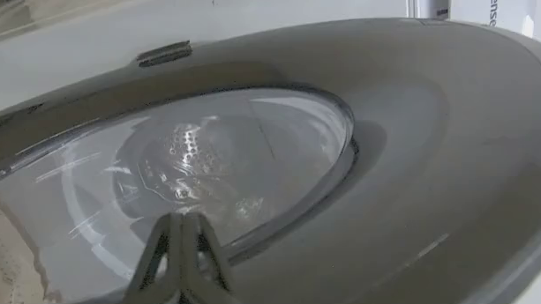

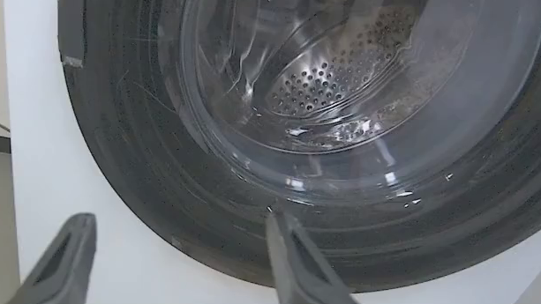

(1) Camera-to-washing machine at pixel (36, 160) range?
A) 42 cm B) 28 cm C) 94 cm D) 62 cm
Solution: A)
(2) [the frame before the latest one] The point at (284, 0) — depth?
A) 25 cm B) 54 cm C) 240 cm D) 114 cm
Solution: B)
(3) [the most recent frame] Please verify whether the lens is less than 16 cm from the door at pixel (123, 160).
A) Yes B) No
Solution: B)
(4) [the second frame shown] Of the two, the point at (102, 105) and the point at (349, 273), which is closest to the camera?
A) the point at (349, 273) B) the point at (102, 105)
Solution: B)
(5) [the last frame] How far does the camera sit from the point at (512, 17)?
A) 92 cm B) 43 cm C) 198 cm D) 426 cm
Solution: B)
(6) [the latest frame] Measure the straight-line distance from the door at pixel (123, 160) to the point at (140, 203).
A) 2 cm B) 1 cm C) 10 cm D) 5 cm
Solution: D)
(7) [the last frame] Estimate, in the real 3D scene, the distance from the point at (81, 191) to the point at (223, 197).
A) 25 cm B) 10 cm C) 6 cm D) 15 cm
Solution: D)
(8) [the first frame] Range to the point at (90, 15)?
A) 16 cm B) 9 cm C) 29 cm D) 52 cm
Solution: D)
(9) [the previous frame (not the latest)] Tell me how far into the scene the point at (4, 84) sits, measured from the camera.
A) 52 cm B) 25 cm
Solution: A)
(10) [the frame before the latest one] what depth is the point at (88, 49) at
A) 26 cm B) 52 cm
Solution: B)
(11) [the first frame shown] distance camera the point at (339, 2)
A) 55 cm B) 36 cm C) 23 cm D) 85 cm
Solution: A)
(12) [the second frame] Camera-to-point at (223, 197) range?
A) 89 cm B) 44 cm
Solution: B)
